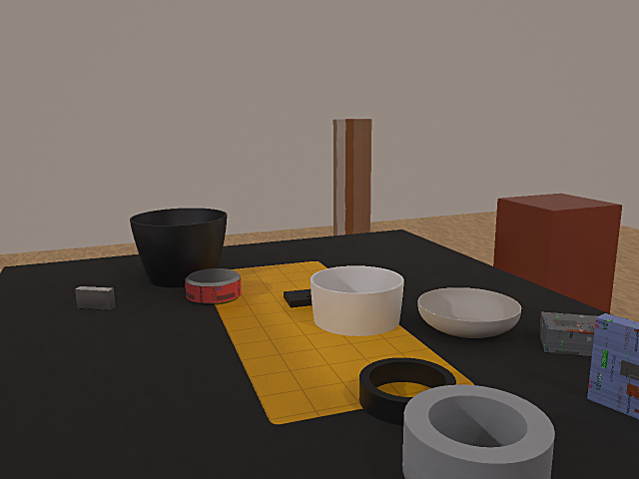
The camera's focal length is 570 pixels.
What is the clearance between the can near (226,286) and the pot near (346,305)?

0.13m.

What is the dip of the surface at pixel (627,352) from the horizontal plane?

90 degrees.

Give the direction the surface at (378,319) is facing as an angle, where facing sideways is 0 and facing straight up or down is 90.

5 degrees.

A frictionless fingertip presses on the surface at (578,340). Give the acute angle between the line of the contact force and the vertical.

90 degrees.

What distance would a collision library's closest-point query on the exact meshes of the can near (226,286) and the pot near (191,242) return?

0.02m.

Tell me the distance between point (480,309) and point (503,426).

0.33m.

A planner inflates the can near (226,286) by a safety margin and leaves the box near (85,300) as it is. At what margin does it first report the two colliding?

0.10m.

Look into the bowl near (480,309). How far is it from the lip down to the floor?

0.03m.

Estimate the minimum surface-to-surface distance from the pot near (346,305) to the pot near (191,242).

0.21m.

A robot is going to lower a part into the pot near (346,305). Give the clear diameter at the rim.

0.12m.

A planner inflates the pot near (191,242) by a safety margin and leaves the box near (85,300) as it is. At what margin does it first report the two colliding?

0.09m.

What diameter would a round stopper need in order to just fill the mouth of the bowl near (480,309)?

0.13m.

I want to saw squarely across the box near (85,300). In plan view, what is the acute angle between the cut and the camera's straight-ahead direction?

11 degrees.

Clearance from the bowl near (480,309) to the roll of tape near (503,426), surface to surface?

0.19m.

